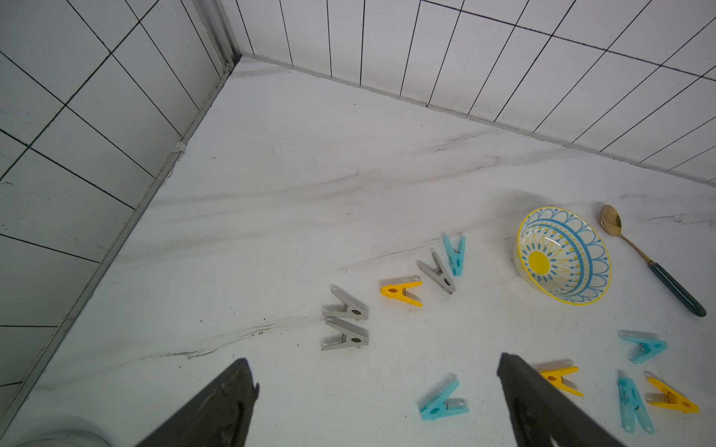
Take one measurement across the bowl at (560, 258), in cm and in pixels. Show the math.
True span ≈ 10.6 cm
Edges: (545, 292), (583, 219)
Span in pixels = √((583 − 545)² + (292 − 219)²) = 82 px
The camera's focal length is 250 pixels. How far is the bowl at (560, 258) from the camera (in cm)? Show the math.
Distance = focal length × true span ÷ span in pixels = 250 × 10.6 ÷ 82 = 32.3 cm
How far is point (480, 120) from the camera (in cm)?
48.2
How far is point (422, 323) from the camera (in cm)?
32.0
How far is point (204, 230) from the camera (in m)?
0.34
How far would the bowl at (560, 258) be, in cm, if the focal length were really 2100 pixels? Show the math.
Distance = focal length × true span ÷ span in pixels = 2100 × 10.6 ÷ 82 = 271.5 cm
